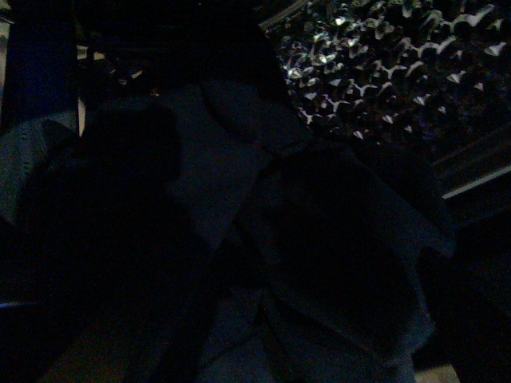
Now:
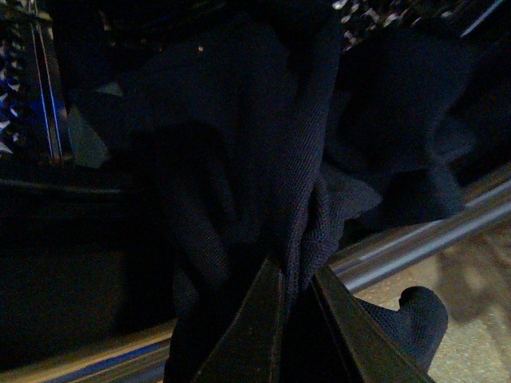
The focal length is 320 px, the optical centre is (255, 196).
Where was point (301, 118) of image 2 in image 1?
moved
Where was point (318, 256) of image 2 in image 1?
on the gripper
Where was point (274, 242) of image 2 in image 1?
on the gripper
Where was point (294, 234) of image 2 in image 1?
moved
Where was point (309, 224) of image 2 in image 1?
moved
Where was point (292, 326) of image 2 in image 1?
on the gripper
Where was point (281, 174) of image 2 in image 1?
moved
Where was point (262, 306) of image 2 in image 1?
on the gripper
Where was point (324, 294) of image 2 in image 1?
on the gripper
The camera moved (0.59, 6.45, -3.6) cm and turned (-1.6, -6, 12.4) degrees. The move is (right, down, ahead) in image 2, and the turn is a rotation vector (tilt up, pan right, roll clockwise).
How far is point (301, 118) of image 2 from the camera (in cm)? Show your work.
In image 1: it moved, so can't triangulate
Estimated depth: about 9.7 cm
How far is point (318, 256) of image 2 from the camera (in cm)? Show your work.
In image 1: it moves with the camera, so can't triangulate
Estimated depth: about 8.1 cm
